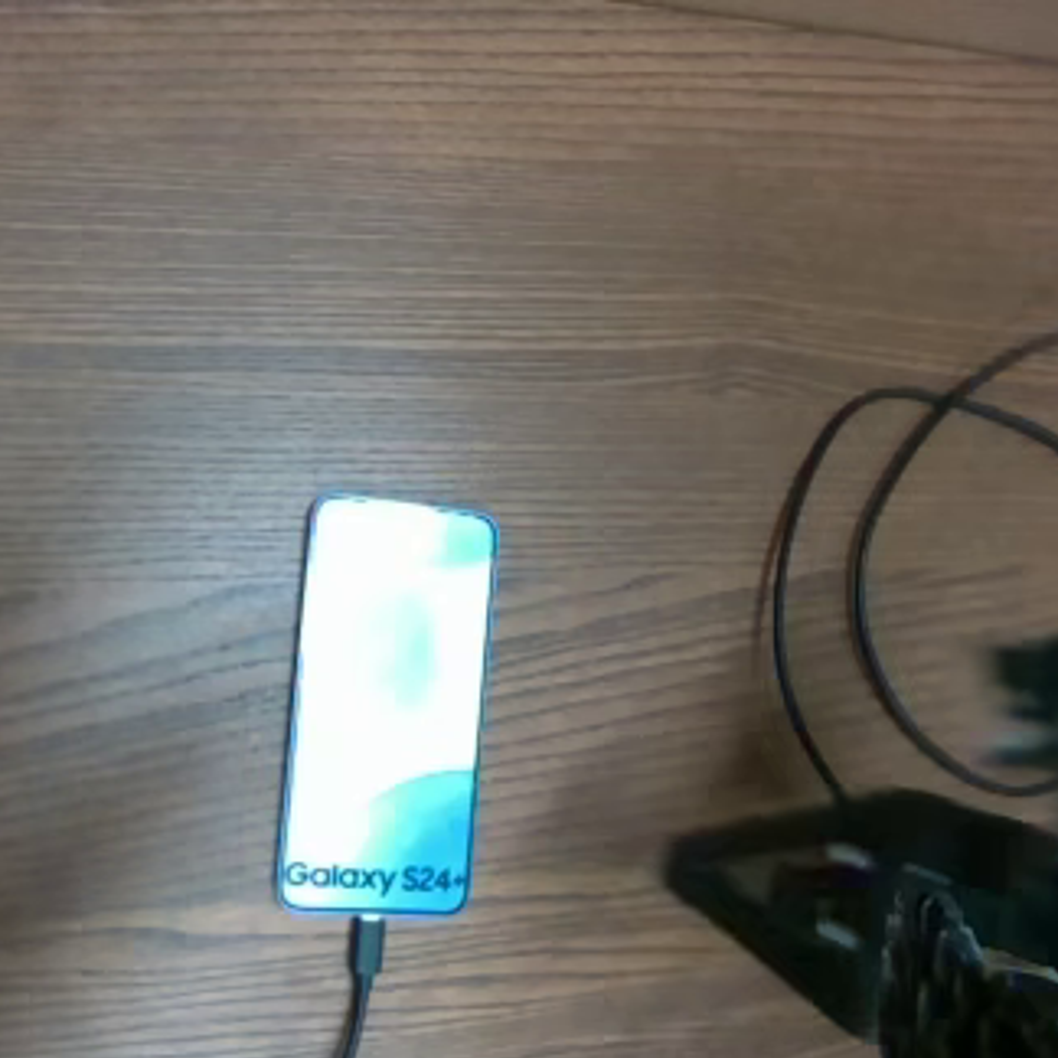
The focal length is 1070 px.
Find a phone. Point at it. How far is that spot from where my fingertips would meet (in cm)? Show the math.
Where the fingertips would meet: at (387, 965), depth ≈ 9.5 cm
Phone: at (400, 582), depth ≈ 41.6 cm
Ahead = object depth - fingertip depth = 41.6 - 9.5 = 32.1 cm
Right of the fingertips ≈ 0.2 cm
Down from the fingertips ≈ -3.6 cm
Straight-line distance = sqrt(ahead^2 + right^2 + down^2) = sqrt(32.1^2 + 0.2^2 + (-3.6)^2) = 32.3 cm
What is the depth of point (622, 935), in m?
0.44
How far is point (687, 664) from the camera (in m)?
0.46
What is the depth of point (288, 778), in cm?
40.2
